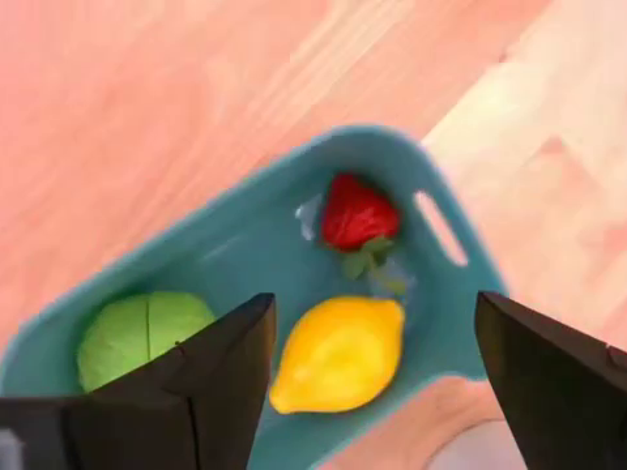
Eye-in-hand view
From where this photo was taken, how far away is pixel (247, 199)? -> 0.163 meters
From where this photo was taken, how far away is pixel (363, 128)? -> 0.131 meters
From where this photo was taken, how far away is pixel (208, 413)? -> 0.065 meters
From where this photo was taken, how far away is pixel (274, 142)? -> 0.190 meters
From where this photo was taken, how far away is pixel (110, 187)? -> 0.182 meters
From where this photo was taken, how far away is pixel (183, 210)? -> 0.187 meters
